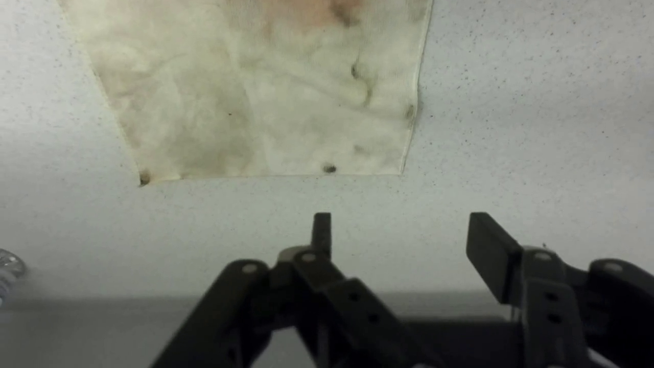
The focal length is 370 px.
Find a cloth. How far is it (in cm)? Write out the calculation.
Location: (259, 87)
Opposite edges: (104, 92), (416, 92)
Size in pixels = 416 − 104 = 312 px
True size ≈ 29.7 cm
Distance = focal length × true size / size in pixels = 370 × 29.7 / 312 = 35.2 cm
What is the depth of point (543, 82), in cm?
34.6
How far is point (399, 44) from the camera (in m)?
0.318
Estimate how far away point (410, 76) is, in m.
0.338
